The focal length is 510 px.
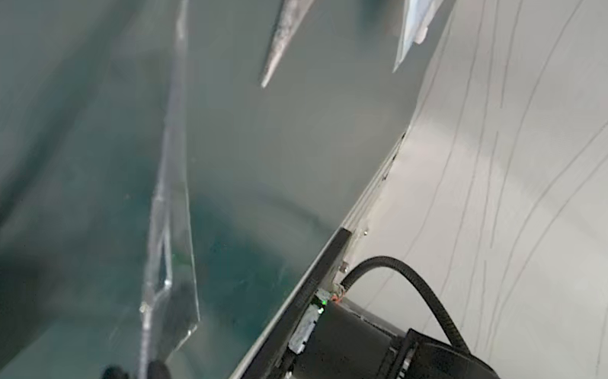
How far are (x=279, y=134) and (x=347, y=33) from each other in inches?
2.01

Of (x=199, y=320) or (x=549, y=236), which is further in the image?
(x=549, y=236)

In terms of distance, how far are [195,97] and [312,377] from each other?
0.327 metres

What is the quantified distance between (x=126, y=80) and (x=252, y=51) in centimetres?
5.2

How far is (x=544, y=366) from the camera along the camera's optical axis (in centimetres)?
74.7

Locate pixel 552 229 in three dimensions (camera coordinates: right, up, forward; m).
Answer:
(0.242, -0.032, 0.668)

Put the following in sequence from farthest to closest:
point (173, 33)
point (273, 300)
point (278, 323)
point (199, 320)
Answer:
point (278, 323)
point (273, 300)
point (199, 320)
point (173, 33)

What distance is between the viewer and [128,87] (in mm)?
84

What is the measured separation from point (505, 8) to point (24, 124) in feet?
1.918

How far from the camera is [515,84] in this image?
1.997 feet

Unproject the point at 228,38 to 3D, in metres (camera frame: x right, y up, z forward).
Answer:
(-0.016, 0.031, 0.113)

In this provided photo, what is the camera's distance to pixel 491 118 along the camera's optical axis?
633 mm

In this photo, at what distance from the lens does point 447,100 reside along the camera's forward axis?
0.639 m

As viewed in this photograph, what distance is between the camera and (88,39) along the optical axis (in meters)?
0.068

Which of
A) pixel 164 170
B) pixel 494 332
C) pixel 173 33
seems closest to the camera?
pixel 173 33

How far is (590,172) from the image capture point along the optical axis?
62.7cm

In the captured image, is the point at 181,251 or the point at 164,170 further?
the point at 181,251

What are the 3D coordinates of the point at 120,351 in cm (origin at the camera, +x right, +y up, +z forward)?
(-4.9, -4.1, 13.6)

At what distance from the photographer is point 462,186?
26.79 inches

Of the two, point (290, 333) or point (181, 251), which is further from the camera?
point (290, 333)

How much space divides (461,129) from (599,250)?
16.5cm

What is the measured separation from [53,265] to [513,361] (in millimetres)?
746

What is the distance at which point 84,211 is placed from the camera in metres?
0.089
